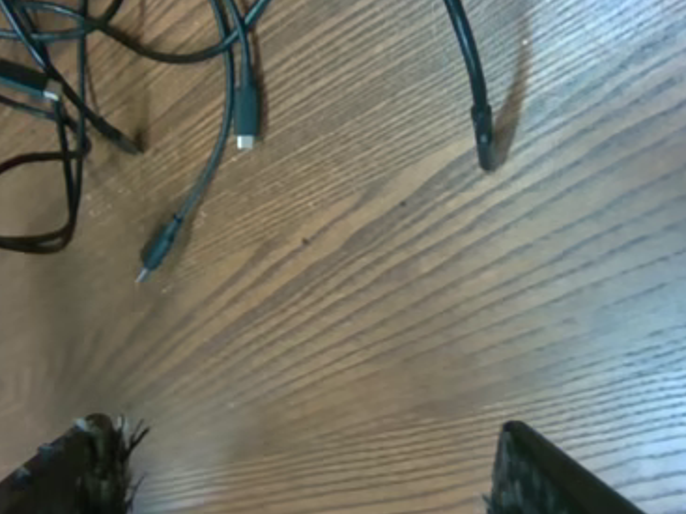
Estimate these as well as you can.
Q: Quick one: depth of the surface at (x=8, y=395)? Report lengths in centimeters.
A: 53.6 cm
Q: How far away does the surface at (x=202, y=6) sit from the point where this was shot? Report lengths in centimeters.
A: 29.7 cm
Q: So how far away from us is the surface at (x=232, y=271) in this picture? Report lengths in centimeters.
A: 34.9 cm
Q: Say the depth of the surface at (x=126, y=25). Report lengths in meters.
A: 0.324 m
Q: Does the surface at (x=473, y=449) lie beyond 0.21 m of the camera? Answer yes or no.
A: yes
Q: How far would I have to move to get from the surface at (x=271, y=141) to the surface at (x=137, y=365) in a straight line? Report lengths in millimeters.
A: 210 mm
